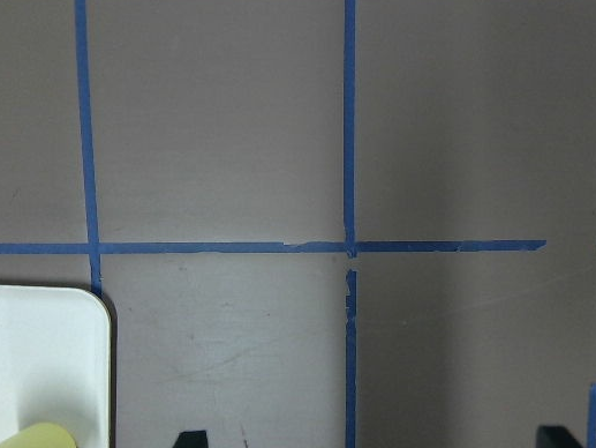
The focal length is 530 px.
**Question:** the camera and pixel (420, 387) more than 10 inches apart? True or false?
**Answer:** True.

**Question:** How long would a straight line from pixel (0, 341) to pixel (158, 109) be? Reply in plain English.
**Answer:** Best guess: 10.5 inches.

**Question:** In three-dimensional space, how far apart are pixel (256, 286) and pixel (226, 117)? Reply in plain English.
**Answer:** Approximately 6.3 inches.

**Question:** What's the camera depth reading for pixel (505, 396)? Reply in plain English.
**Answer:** 20.1 inches from the camera.

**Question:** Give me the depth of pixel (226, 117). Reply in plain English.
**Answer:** 19.7 inches.

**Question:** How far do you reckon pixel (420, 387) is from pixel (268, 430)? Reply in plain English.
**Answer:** It comes to 6.1 inches.

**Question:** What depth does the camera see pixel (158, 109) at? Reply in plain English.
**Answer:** It's about 19.8 inches away.

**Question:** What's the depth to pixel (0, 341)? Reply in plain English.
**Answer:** Looks like 20.6 inches.

